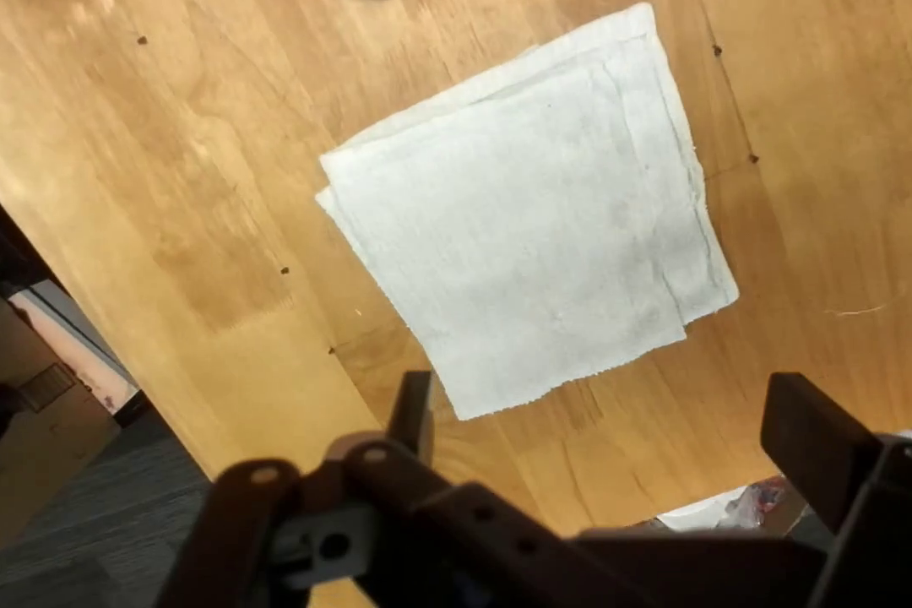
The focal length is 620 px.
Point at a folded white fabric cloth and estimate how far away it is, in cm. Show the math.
Pixel: (524, 219)
Opposite edges: (380, 287), (696, 156)
Apparent size = sqrt((696 - 380)**2 + (287 - 156)**2) = 342 px
Physical size ~ 21.9 cm
Distance from the camera = focal length * physical size / apparent size = 620 * 21.9 / 342 = 39.7 cm
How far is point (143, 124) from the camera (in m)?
0.39
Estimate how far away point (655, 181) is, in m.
0.39
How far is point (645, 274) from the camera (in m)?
0.40
